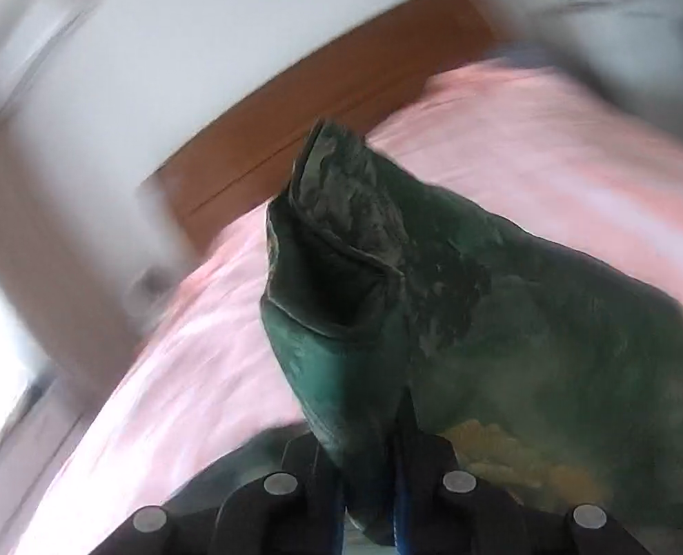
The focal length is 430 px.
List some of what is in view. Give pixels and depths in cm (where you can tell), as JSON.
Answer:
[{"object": "headboard", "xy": [345, 92], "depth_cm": 165.1}, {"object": "cuff", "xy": [338, 299]}]

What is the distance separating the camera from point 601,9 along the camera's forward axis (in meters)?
1.08

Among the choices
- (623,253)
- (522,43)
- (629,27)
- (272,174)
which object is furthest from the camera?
(272,174)

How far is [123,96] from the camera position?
1.88 m

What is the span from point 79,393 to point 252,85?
1.81m

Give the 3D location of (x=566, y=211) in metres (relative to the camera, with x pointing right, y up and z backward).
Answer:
(0.333, 0.101, -0.563)

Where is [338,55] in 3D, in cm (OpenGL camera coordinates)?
(-2.2, 93.5, -161.5)

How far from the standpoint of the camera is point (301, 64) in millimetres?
1656

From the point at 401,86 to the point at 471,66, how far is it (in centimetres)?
30.5

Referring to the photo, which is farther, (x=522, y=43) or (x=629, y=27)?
(x=522, y=43)

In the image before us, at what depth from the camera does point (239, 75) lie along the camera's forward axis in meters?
1.79

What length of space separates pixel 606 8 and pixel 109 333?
2.91 m

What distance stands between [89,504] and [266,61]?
1.82m

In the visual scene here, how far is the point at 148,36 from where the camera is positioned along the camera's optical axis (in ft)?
5.68

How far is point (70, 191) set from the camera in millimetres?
2142

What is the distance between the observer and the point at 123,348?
227.9cm

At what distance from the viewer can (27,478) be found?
5.026 ft

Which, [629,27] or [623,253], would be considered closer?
[623,253]
